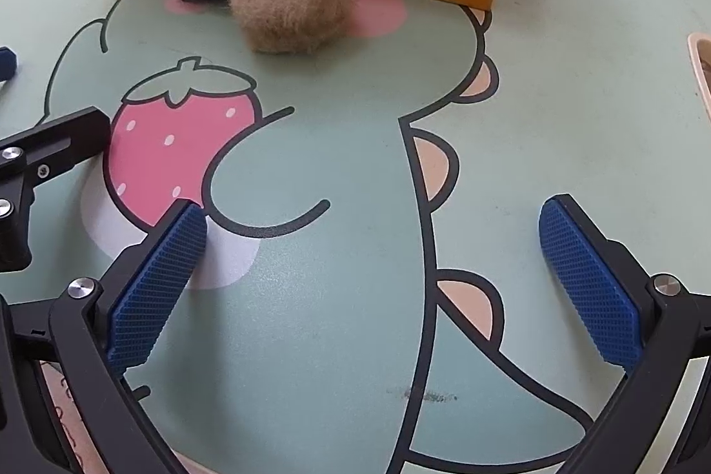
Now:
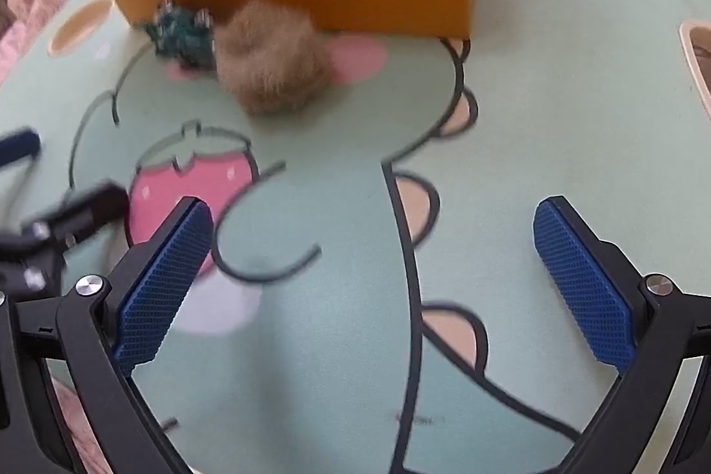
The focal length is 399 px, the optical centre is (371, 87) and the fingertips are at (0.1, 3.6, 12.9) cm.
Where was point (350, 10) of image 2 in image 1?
out of view
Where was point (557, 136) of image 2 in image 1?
[575, 117]
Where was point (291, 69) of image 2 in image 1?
[314, 8]
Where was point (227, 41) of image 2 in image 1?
out of view
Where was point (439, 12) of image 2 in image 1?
out of view
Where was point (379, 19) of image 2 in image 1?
out of view
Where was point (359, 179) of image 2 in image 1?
[374, 133]
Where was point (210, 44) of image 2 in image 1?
out of view
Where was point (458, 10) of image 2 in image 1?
out of view
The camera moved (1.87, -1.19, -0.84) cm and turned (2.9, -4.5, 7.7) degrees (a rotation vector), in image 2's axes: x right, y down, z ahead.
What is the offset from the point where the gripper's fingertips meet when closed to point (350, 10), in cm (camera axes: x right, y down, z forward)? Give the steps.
Same point in image 1: out of view, so can't triangulate
Estimated depth ~ 18.6 cm
Right of the camera = (x - centre x) * depth / focal length = (350 - 371) * 18.6 / 399 = -1.0 cm
Down from the camera = (y - centre y) * depth / focal length = (10 - 87) * 18.6 / 399 = -3.6 cm
From the fingertips = (right, down, depth) - fingertips = (-1.0, -3.6, 18.6) - (0.1, 3.6, 12.9) = (-1.1, -7.2, 5.7) cm
Between the fingers? no
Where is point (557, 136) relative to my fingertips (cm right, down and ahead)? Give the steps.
Same point in image 1: (575, 117)
Lens distortion: too large to triangulate
Estimated depth ~ 14.0 cm
Right of the camera ~ 7.1 cm
Down from the camera ~ 1.9 cm
From the fingertips = (right, down, depth) - fingertips = (7.1, 1.9, 14.0) - (0.1, 3.6, 12.9) = (7.0, -1.7, 1.1) cm
Between the fingers? no
